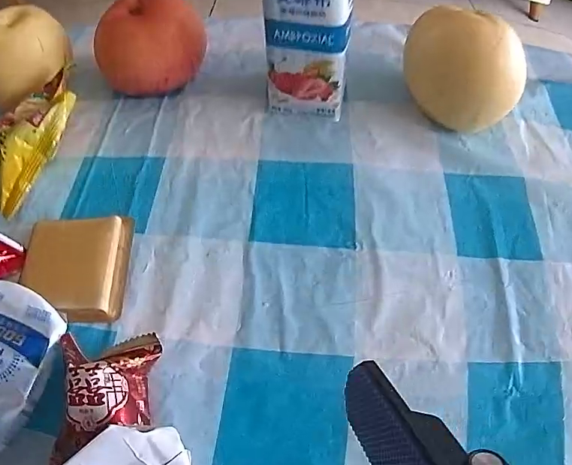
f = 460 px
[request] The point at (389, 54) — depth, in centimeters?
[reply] 32.8 centimeters
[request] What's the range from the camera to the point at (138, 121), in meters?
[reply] 0.289 meters
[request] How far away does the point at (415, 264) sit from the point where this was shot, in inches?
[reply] 9.1 inches
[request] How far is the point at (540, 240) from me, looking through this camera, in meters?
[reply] 0.239 meters
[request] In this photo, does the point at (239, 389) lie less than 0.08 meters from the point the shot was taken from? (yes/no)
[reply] no
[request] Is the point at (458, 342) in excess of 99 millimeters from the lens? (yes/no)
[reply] yes
